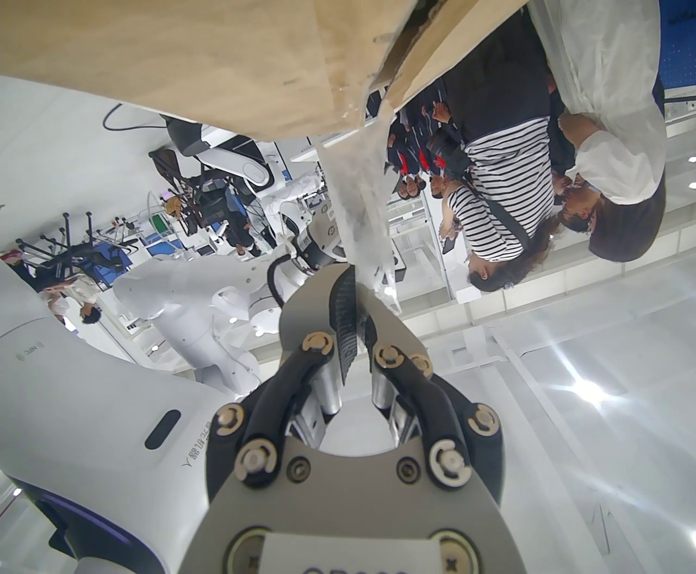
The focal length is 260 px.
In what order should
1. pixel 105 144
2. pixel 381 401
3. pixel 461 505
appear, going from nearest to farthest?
pixel 461 505 < pixel 381 401 < pixel 105 144

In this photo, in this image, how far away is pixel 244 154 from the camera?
72.21 inches

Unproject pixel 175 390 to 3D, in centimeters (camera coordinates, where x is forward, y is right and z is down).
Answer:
(45.5, -32.3, 18.6)

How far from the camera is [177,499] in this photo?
351mm

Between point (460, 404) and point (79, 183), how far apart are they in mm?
3279

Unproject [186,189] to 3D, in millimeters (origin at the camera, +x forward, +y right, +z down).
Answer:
(2525, -1673, -979)

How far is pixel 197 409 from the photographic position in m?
0.45

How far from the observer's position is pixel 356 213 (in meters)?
0.13

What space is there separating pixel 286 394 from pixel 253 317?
0.31 m

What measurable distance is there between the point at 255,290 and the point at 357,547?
337 mm

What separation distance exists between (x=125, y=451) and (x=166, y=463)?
57 mm

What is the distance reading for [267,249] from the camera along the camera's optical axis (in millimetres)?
2192

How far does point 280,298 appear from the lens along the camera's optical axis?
0.34 metres

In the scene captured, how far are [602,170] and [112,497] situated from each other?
129.6 centimetres

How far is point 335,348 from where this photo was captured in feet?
0.31

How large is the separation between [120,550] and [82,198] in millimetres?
3418

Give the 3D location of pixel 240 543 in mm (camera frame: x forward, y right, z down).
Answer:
(47, -22, 50)

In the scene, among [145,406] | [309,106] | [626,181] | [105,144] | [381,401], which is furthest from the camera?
[105,144]

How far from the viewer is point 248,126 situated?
198 millimetres

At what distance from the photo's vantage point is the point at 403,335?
3.98 inches

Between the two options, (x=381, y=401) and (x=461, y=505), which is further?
(x=381, y=401)

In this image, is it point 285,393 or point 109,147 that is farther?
point 109,147

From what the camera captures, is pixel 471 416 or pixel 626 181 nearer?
pixel 471 416
